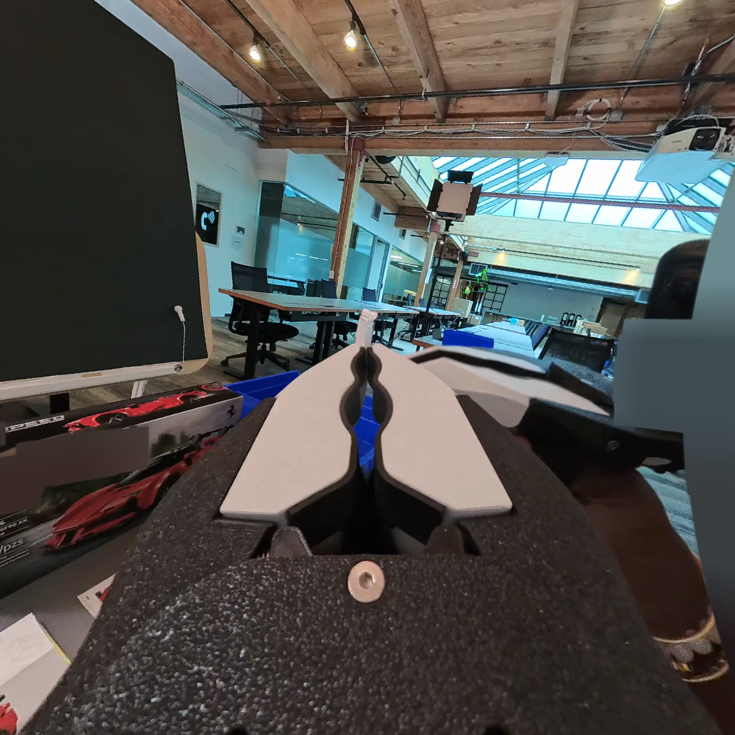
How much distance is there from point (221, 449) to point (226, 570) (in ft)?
0.11

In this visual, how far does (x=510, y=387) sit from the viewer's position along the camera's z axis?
0.13 m

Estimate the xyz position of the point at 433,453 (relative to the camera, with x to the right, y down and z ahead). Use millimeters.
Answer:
(16, 21, 77)

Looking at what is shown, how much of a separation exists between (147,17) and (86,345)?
5281 mm

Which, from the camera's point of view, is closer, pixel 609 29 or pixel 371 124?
pixel 609 29

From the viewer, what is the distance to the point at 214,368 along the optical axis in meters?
2.94

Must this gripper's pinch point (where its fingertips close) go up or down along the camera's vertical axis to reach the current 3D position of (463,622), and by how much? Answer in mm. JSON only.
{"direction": "down", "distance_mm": 46}

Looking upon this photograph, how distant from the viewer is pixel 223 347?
3.69m

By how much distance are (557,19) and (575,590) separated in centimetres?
420.6

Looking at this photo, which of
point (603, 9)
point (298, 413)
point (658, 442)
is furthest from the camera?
point (603, 9)

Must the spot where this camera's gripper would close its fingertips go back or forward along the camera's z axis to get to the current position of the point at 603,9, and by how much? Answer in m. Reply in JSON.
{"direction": "forward", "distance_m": 2.299}

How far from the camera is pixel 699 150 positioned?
2.49m

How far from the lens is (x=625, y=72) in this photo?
9.735 feet

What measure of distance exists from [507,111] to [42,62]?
4735 millimetres

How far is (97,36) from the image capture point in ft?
1.22

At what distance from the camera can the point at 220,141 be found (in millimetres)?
4608

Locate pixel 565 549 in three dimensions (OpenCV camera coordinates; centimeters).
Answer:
(3.7, 3.4, 5.7)

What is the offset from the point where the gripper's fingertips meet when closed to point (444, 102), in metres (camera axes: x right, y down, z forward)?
(0.924, -3.188, 3.568)

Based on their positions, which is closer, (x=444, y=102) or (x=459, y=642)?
(x=459, y=642)

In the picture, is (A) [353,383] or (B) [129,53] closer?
(A) [353,383]

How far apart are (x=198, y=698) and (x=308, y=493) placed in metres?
0.03

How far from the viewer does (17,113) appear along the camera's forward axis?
311 mm

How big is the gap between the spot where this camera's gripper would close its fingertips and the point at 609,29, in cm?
425.0

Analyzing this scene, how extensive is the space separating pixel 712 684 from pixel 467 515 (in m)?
0.21

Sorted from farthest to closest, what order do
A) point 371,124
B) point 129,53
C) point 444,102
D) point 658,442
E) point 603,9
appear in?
point 371,124 > point 444,102 > point 603,9 > point 129,53 > point 658,442

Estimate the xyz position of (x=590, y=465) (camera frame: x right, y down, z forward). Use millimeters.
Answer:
(103, 45, 142)

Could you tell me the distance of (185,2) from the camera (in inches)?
126.45
